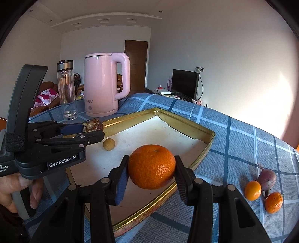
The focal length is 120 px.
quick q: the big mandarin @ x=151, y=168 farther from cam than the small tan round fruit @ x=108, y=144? nope
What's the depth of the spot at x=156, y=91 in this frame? 252.5 cm.
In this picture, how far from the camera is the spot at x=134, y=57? About 369.2 cm.
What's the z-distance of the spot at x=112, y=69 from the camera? About 33.9 cm.
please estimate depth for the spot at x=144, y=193 Looks like 15.2 cm.
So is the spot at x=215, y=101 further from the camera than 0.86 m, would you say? yep
